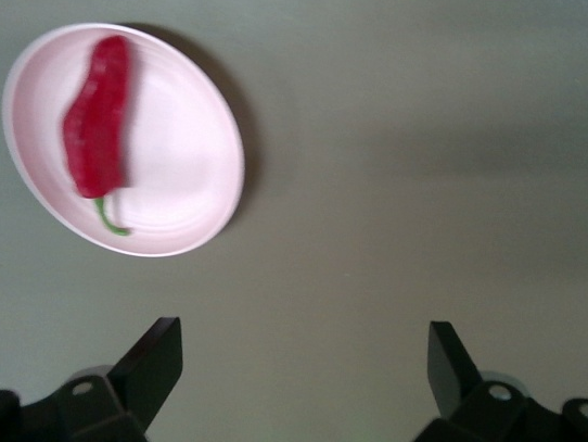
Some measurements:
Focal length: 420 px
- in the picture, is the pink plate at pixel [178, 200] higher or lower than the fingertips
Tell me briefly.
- In the picture, the pink plate at pixel [178, 200] appears higher than the fingertips.
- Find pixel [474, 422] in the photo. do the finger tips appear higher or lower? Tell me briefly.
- The finger tips are higher in the photo.
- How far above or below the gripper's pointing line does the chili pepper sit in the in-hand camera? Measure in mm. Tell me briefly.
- It's 100 mm up.
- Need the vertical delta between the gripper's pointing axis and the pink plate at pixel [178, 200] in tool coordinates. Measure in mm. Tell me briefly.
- About 31 mm up.
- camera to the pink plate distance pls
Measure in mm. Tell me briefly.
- 372 mm from the camera.
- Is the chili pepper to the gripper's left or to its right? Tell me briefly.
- Looks like left.
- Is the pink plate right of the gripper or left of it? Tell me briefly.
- Should be left.
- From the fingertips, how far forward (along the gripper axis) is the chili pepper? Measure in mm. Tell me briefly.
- About 169 mm, forward only.
